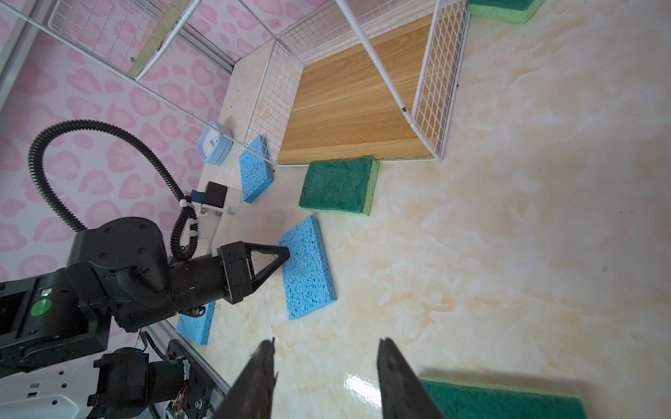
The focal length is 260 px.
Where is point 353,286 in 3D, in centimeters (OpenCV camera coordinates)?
(2.1, 8.9, 31.9)

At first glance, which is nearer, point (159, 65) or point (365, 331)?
point (365, 331)

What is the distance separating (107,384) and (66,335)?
0.226 meters

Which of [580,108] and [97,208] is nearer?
[580,108]

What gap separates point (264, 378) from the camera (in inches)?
3.13

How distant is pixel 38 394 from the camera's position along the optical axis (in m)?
0.314

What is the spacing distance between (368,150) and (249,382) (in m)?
0.306

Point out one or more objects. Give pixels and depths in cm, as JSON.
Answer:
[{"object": "green sponge", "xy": [513, 408], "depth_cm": 19.1}, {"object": "shelf", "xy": [350, 110], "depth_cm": 38.7}]

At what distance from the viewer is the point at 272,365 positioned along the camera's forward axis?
92mm

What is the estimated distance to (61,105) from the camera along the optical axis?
550 millimetres

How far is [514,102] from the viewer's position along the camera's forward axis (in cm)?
26.2

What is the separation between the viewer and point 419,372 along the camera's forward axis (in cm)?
25.0

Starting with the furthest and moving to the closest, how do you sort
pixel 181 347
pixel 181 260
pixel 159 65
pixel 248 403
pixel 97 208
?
pixel 159 65, pixel 97 208, pixel 181 347, pixel 181 260, pixel 248 403

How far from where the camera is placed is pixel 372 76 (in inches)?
14.78

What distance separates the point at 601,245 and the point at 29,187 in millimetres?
926

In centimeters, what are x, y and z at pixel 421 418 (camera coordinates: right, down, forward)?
(2.0, 4.6, 6.2)

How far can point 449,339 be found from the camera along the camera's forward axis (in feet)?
0.796

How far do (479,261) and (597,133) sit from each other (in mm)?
134
